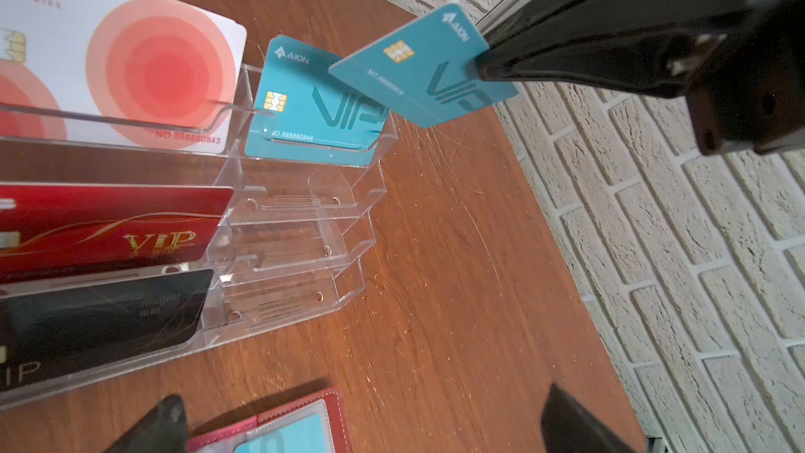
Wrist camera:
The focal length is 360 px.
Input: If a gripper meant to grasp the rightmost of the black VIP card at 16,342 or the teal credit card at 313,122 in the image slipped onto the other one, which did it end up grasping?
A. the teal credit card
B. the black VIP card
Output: B. the black VIP card
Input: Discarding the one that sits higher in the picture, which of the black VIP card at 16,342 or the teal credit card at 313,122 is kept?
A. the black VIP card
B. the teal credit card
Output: A. the black VIP card
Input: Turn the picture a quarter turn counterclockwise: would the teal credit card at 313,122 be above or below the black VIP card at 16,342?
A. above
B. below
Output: A. above
